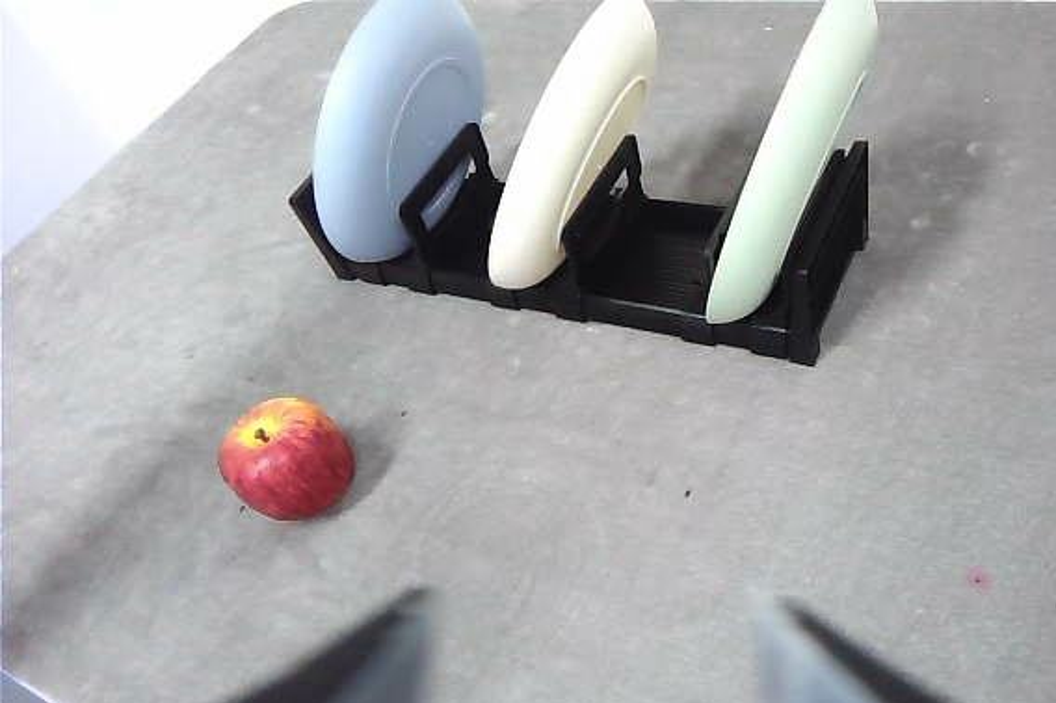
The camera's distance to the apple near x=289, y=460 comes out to 499 mm.
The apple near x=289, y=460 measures 79 mm across.
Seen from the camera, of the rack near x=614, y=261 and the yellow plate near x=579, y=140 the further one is the rack.
